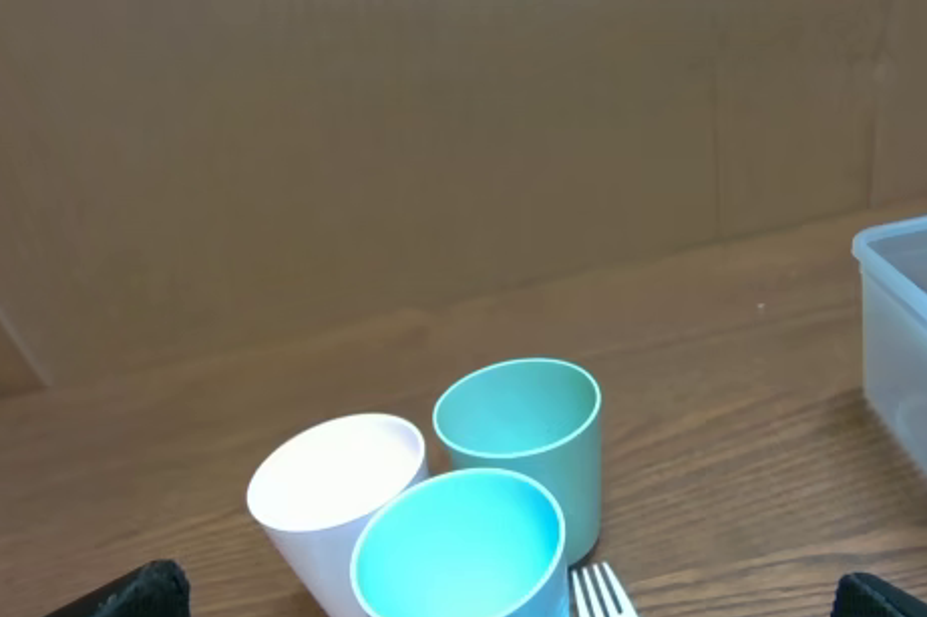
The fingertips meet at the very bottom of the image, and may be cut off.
(1) How far forward of the tool tip is the cup at (344, 465), along the tool axis, in inches? Just the number.
Solution: 7.1
(2) Relative to the hand, does the cup at (344, 465) fall on the left or right?
Solution: left
